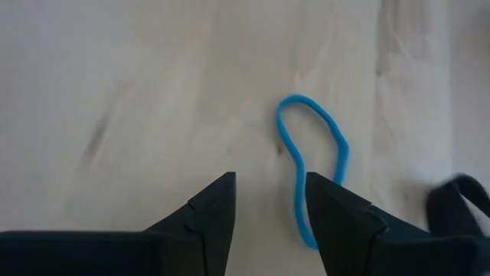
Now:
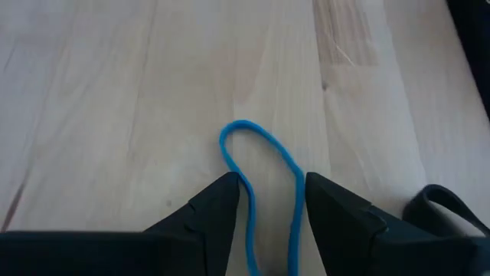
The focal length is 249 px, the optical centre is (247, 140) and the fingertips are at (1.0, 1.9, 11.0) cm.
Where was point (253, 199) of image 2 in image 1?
[302, 166]
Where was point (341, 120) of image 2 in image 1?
[388, 105]
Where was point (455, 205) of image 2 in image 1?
[477, 194]
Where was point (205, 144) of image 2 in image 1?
[265, 109]
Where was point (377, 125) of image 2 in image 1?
[418, 114]
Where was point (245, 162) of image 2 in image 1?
[297, 129]
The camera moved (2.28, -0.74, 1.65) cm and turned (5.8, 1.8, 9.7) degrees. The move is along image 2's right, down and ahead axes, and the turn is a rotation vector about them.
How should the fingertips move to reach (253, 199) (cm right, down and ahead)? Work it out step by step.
Same point in image 1: (302, 166)
Lens distortion: small
Without the rotation = (302, 166) rotated by (-5.8, -1.8, -9.7) degrees = (300, 182)
Parallax in x = 300 - 253 = 47 px
Pixels from centre = 300 - 247 = 53 px
Depth = (focal length * move right - pixels from centre * move ahead) / parallax = (249 * 2.28 - 53 * 1.65) / 47 = (567.72 - 87.45) / 47 = 480.27 / 47 = 10.2 cm
Right of the camera = (x - centre x) * depth / focal length = (253 - 247) * 10.2 / 249 = 0.2 cm
Down from the camera = (y - centre y) * depth / focal length = (199 - 140) * 10.2 / 249 = 2.4 cm
Offset = (right, down, depth) - fingertips = (0.2, 2.4, 10.2) - (1.0, 1.9, 11.0) = (-0.8, 0.5, -0.8) cm
Between the fingers? yes
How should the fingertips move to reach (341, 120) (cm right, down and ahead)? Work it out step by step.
Same point in image 1: (388, 105)
Lens distortion: small
Without the rotation = (388, 105) rotated by (-5.8, -1.8, -9.7) degrees = (371, 109)
Parallax in x = 371 - 341 = 30 px
Pixels from centre = 371 - 247 = 124 px
Depth = (focal length * move right - pixels from centre * move ahead) / parallax = (249 * 2.28 - 124 * 1.65) / 30 = (567.72 - 204.6) / 30 = 363.12 / 30 = 12.1 cm
Right of the camera = (x - centre x) * depth / focal length = (341 - 247) * 12.1 / 249 = 4.6 cm
Down from the camera = (y - centre y) * depth / focal length = (120 - 140) * 12.1 / 249 = -1.0 cm
Offset = (right, down, depth) - fingertips = (4.6, -1.0, 12.1) - (1.0, 1.9, 11.0) = (3.6, -2.9, 1.1) cm
Between the fingers? no
